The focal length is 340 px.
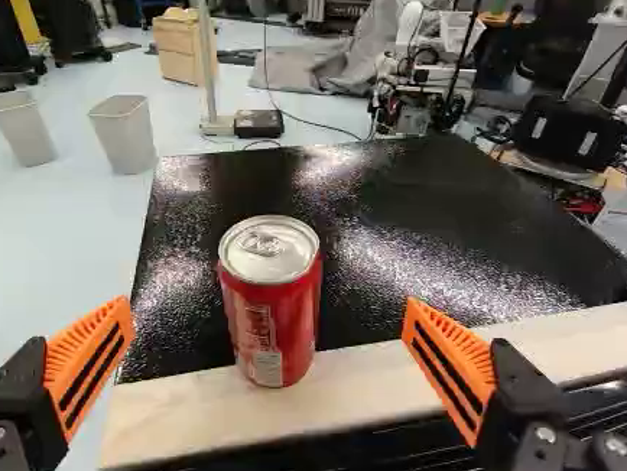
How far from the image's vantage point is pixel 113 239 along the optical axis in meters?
1.501

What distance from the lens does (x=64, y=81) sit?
330.5 cm

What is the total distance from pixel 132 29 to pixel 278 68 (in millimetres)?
3699

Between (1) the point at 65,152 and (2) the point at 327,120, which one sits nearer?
(1) the point at 65,152

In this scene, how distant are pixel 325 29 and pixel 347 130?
3.813m

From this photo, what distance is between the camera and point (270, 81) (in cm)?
334.9

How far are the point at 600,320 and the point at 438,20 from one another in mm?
2565

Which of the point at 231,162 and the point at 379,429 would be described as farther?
the point at 231,162

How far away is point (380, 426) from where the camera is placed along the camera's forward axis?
0.228 metres

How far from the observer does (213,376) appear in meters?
0.232

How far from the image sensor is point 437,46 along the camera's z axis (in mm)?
2235

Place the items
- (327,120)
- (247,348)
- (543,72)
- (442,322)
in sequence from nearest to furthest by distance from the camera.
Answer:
(442,322) < (247,348) < (543,72) < (327,120)

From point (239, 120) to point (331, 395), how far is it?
247.2 cm

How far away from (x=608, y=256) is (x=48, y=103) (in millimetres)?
3793

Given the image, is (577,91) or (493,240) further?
(577,91)

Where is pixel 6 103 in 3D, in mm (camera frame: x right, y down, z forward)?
(-1801, -780, 1800)

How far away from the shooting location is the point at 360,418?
22.3 cm

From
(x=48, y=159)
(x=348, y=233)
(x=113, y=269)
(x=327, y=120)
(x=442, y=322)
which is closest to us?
(x=442, y=322)

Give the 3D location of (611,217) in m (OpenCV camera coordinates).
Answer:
(1.497, -0.093, 1.912)

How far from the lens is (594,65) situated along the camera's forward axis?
1.516 m

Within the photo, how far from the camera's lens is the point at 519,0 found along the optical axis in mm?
2829

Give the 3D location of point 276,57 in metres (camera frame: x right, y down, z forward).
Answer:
(-0.429, -2.079, 3.958)

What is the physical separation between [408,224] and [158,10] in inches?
282.27
